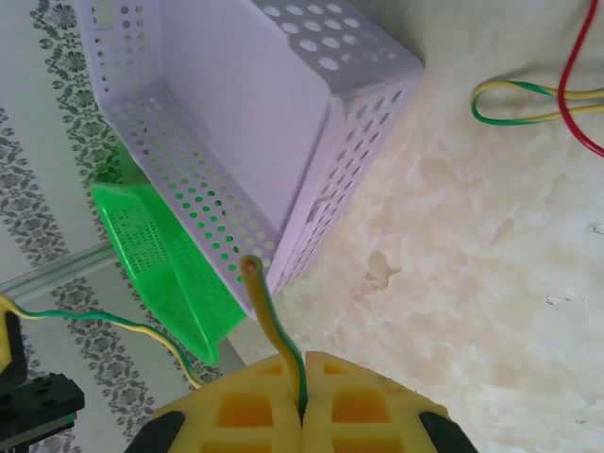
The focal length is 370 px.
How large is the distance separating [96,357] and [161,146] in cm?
52.0

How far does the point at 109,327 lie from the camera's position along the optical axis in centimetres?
76.4

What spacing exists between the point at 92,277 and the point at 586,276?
0.872m

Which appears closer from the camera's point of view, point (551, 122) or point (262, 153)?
point (551, 122)

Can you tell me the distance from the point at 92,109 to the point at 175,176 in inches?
10.41

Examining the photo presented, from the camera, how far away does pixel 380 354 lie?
35.7cm

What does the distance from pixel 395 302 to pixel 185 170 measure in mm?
269

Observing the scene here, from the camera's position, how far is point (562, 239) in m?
0.189

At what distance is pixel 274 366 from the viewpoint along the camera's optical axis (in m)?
0.082

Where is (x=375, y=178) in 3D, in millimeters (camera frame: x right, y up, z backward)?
(53, 37, -269)

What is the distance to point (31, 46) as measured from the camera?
0.447 metres

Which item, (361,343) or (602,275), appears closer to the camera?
(602,275)

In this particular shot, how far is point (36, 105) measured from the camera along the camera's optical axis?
19.80 inches

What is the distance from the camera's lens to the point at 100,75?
0.418 meters

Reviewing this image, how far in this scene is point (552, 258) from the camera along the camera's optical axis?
19.6 cm

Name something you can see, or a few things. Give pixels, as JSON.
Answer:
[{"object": "red cable", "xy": [562, 91]}]

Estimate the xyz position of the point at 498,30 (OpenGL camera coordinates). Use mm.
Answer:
(92, 93, -171)
